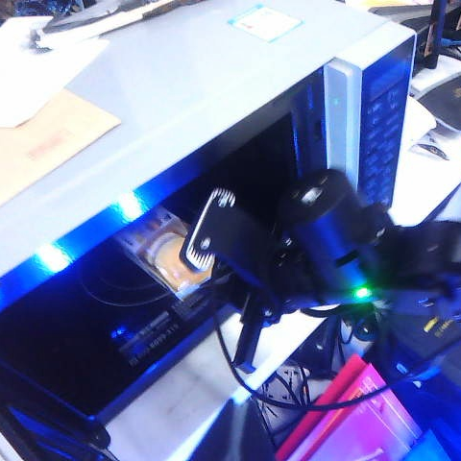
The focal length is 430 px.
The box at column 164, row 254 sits 391 millimetres from the gripper's fingertips.
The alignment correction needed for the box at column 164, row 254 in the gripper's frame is 121 millimetres left and 168 millimetres down.
